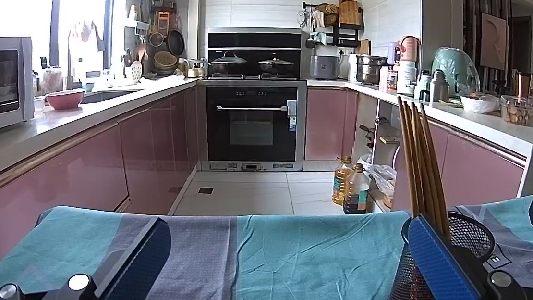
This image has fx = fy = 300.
**Question:** Can the hand, opened 1.4 m, get around the oven at (253,124)? Answer yes or no.
**Answer:** Yes.

